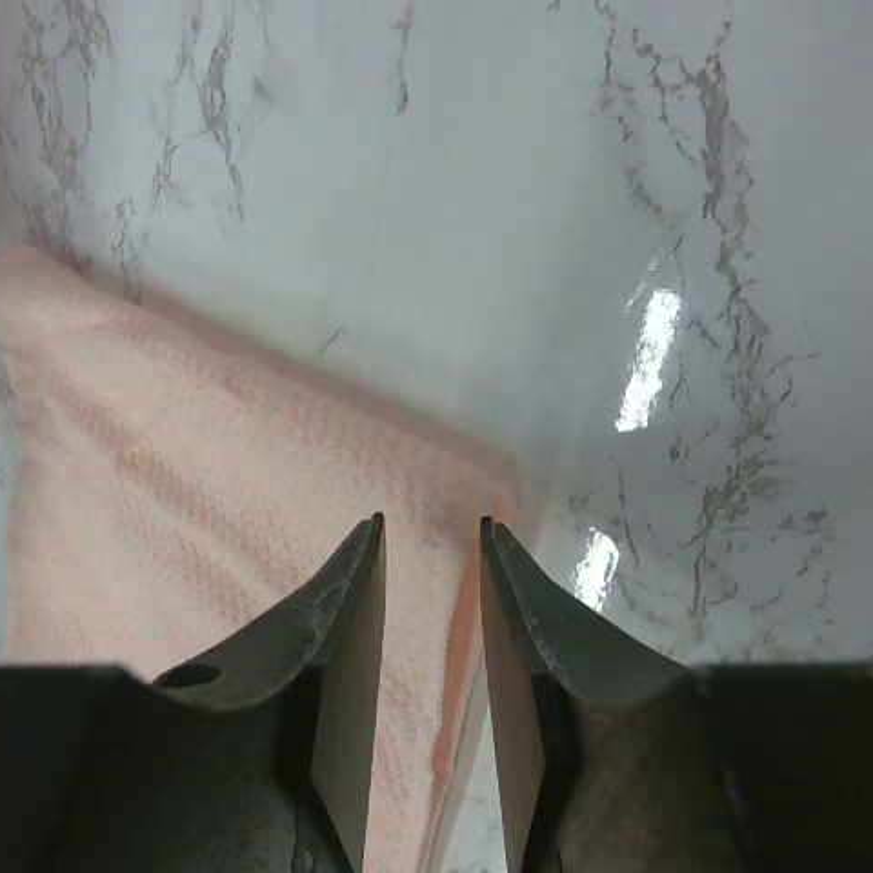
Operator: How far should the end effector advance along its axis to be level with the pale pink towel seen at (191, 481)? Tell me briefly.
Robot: About 6.4cm along the axis.
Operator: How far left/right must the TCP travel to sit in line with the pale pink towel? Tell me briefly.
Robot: Roughly 8.1cm left.
